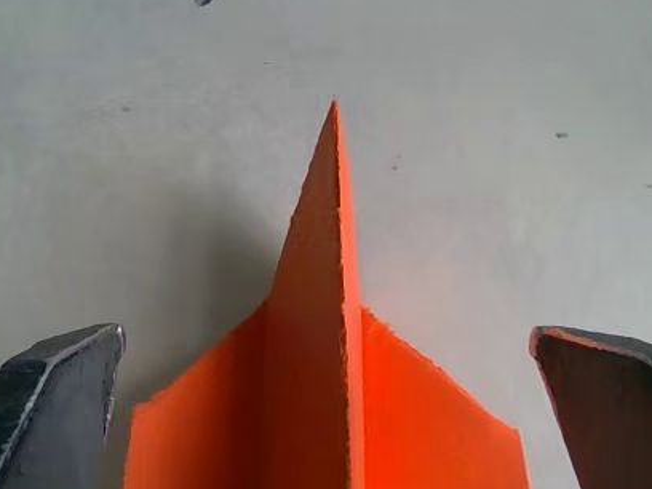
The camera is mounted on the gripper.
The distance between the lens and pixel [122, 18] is 21.1 cm.
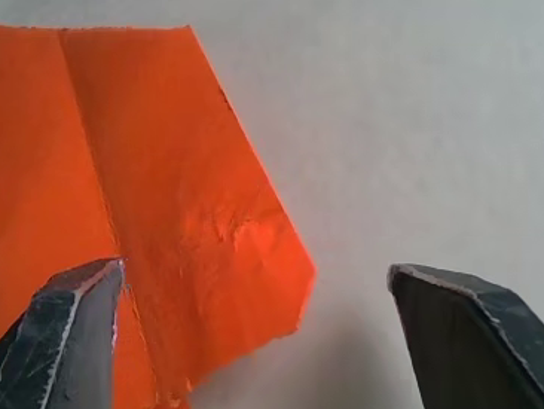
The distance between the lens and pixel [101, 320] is 8.8 cm.
